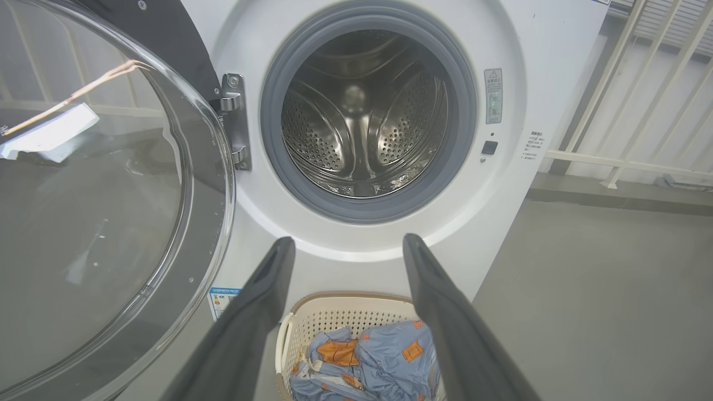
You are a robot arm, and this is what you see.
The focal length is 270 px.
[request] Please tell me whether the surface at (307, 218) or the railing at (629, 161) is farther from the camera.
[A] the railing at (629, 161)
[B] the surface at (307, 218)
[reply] A
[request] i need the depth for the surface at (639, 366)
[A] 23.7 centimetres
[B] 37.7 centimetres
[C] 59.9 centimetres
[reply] C
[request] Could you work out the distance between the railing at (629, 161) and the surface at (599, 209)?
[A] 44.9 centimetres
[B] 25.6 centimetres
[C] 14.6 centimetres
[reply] B
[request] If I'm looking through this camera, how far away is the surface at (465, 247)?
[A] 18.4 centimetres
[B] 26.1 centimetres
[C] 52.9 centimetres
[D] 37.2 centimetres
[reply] C
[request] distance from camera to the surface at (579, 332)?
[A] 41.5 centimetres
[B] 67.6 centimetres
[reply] B
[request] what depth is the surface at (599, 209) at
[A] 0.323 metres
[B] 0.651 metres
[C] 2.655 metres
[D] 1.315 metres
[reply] D
